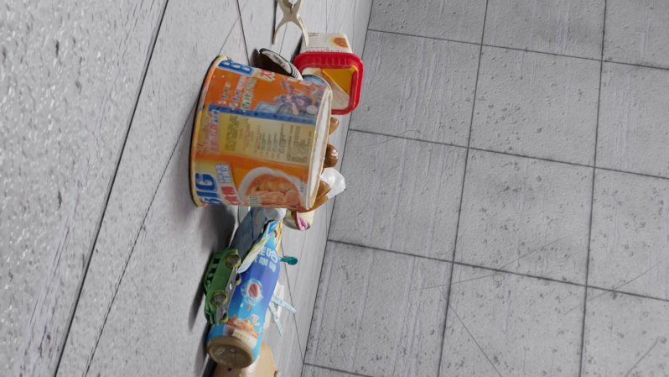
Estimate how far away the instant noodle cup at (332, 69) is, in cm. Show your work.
Opposite edges: (308, 36), (359, 102)
Actual size ≈ 13.9 cm
Size in pixels = √((359 - 308)² + (102 - 36)²) = 83 px
Focal length ≈ 770 px
Distance from the camera = focal length · actual size / size in pixels = 770 · 13.9 / 83 = 129.0 cm
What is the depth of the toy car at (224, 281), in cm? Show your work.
Opposite edges: (232, 248), (209, 323)
Actual size ≈ 8.7 cm
Size in pixels = √((232 - 209)² + (323 - 248)²) = 78 px
Distance from the camera = focal length · actual size / size in pixels = 770 · 8.7 / 78 = 85.9 cm
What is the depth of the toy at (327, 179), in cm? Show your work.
Opposite edges: (337, 118), (287, 226)
Actual size ≈ 20.3 cm
Size in pixels = √((337 - 287)² + (226 - 118)²) = 119 px
Distance from the camera = focal length · actual size / size in pixels = 770 · 20.3 / 119 = 131.4 cm
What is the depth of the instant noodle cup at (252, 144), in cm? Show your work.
Opposite edges: (254, 67), (255, 207)
Actual size ≈ 13.8 cm
Size in pixels = √((255 - 254)² + (207 - 67)²) = 140 px
Distance from the camera = focal length · actual size / size in pixels = 770 · 13.8 / 140 = 75.9 cm
